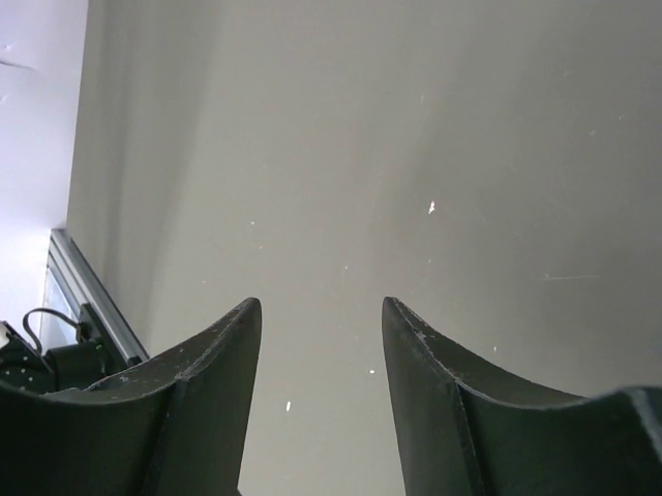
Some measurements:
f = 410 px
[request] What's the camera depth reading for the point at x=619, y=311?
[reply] Approx. 16.3 centimetres
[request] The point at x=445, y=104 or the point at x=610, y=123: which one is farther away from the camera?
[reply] The point at x=445, y=104
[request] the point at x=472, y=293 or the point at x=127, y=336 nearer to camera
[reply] The point at x=472, y=293
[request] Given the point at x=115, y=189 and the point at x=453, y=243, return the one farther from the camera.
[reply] The point at x=115, y=189
